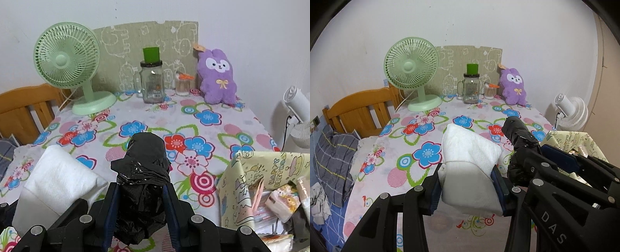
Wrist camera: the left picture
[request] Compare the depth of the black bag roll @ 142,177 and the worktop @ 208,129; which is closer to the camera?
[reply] black bag roll
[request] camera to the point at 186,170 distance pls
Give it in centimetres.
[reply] 30.4
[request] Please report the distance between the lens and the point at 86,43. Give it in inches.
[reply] 14.9
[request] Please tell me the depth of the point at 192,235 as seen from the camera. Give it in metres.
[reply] 0.065
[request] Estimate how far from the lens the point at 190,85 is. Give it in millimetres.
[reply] 652
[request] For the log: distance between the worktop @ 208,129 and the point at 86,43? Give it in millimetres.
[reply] 398
